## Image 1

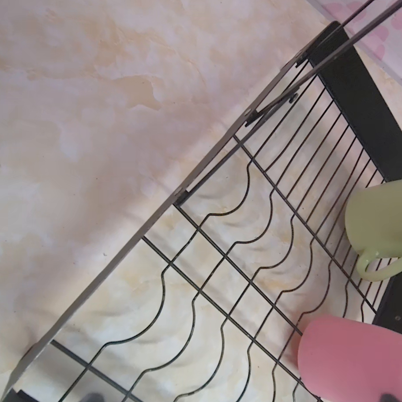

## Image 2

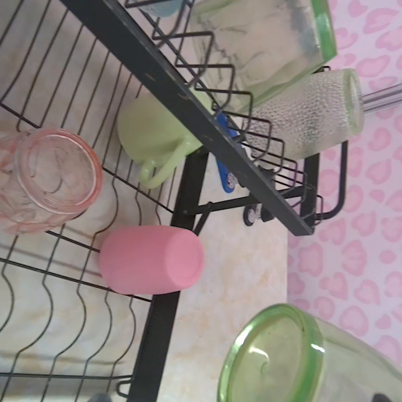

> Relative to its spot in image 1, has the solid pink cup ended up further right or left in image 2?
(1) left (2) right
(1)
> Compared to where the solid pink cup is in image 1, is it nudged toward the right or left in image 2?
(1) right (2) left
(2)
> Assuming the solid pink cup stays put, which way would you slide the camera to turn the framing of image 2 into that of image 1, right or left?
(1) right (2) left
(2)
